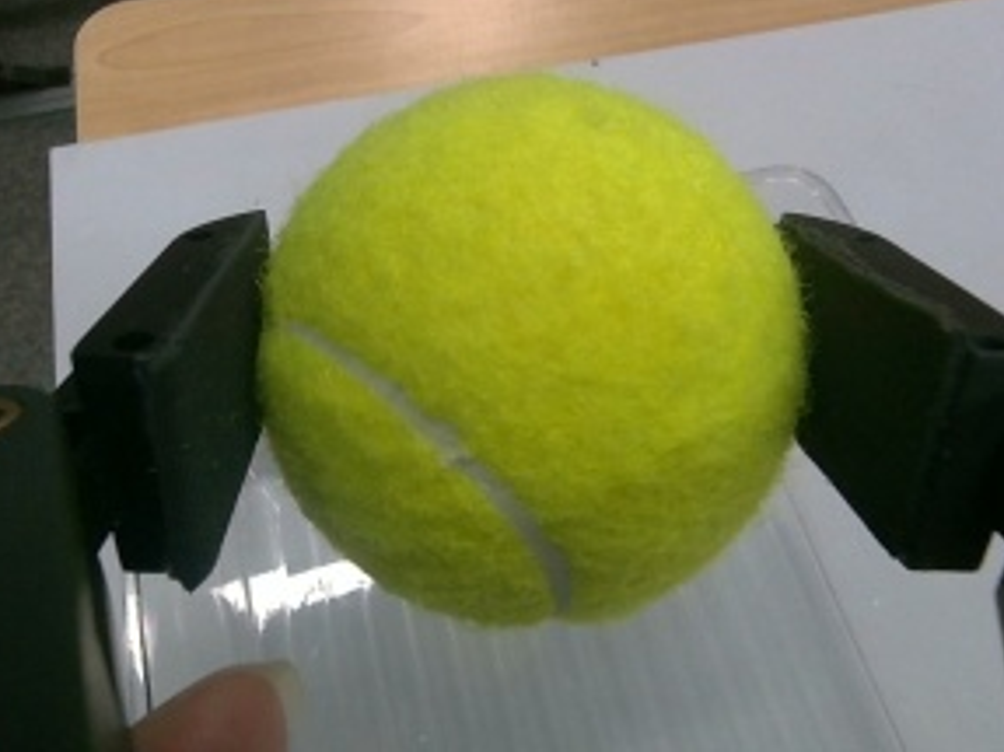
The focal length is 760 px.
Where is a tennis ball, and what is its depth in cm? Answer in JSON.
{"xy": [529, 337], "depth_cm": 7.9}
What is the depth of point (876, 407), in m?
0.088
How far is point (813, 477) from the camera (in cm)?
22.0
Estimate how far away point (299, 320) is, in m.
0.092
